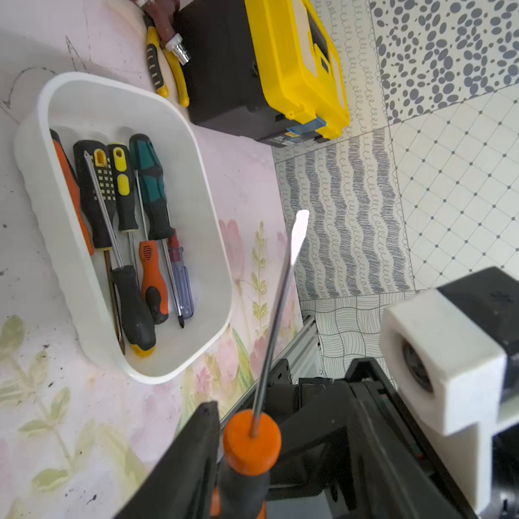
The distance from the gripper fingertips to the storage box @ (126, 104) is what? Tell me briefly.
Close to 30 centimeters.
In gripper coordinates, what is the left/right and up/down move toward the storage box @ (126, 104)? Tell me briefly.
The gripper should go 15 centimeters left and 8 centimeters up.
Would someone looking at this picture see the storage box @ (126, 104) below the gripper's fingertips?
No.
